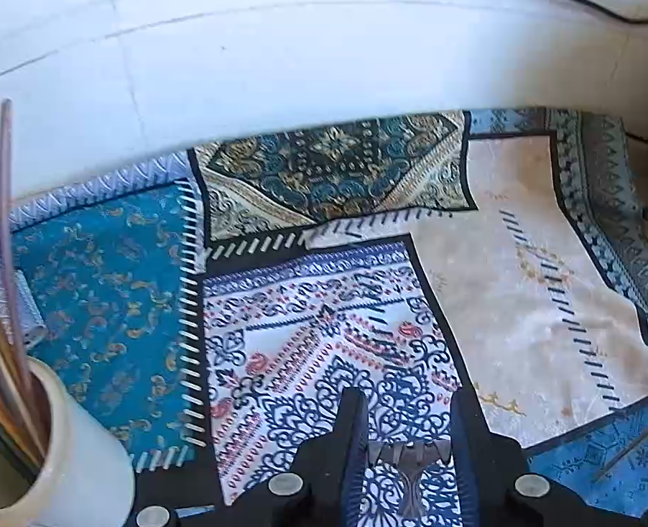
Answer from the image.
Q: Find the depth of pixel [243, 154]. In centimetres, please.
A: 35.5 cm
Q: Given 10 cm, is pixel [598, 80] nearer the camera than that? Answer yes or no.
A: no
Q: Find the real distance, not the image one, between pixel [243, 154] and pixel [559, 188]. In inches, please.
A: 11.5 in
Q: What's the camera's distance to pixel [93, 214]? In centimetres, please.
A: 37.1 cm
